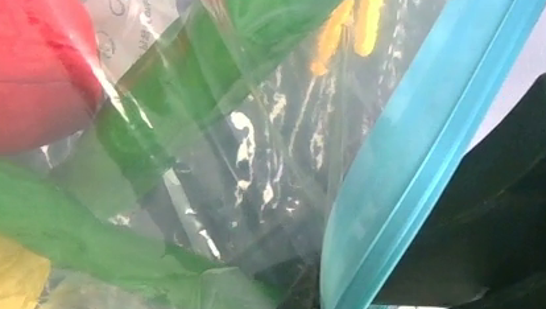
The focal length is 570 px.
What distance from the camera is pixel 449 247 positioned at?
0.481 ft

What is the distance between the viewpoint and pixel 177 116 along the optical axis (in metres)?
0.189

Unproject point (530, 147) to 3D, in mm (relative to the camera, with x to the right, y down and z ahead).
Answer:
(55, -2, 118)

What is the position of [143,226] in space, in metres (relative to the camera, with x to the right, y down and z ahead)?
(-0.042, 0.024, 0.192)

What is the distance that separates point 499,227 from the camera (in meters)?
0.134

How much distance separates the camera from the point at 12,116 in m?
0.201

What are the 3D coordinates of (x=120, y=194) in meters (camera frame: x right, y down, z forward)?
(-0.050, 0.014, 0.194)

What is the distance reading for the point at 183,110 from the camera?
188 mm

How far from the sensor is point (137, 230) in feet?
0.631

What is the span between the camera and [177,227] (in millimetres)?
191

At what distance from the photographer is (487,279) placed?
0.157 m

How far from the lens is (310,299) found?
114mm
